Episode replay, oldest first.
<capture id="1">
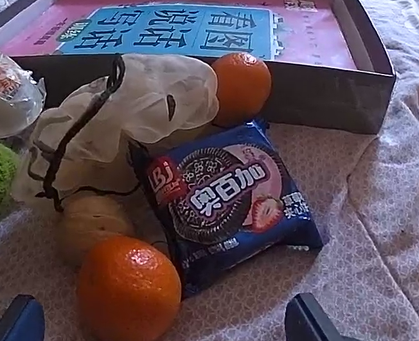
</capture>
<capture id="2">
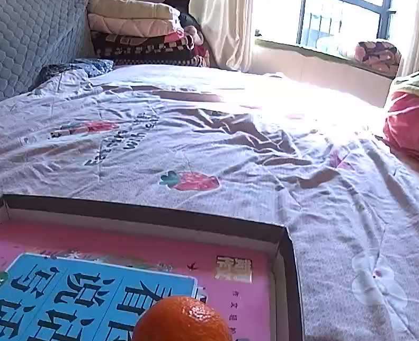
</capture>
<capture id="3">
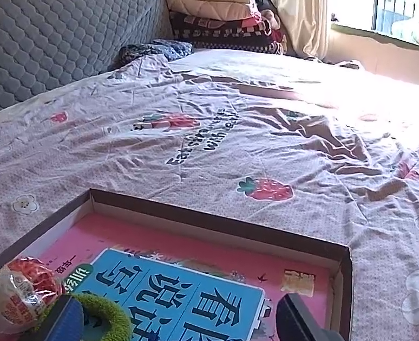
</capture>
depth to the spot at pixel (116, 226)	364 mm
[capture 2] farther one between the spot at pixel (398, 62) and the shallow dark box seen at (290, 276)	the spot at pixel (398, 62)
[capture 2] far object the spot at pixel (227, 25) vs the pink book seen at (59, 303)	the spot at pixel (227, 25)
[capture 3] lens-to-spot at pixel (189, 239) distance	348 mm
